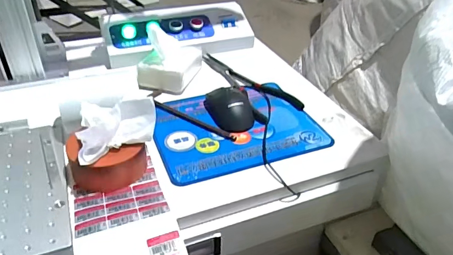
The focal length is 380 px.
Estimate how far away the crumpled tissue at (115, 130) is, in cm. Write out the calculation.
Opposite edges: (75, 133), (153, 133)
True size ≈ 10.1 cm
Apparent size = 153 - 75 = 78 px
Depth = focal length × true size / apparent size = 380 × 10.1 / 78 = 49.2 cm
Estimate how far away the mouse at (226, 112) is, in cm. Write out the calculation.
Opposite edges: (204, 107), (252, 108)
True size ≈ 8.1 cm
Apparent size = √((252 - 204)² + (108 - 107)²) = 48 px
Depth = focal length × true size / apparent size = 380 × 8.1 / 48 = 64.1 cm
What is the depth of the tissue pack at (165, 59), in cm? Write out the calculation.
Opposite edges: (158, 25), (141, 89)
True size ≈ 12.5 cm
Apparent size = √((158 - 141)² + (89 - 25)²) = 66 px
Depth = focal length × true size / apparent size = 380 × 12.5 / 66 = 72.0 cm
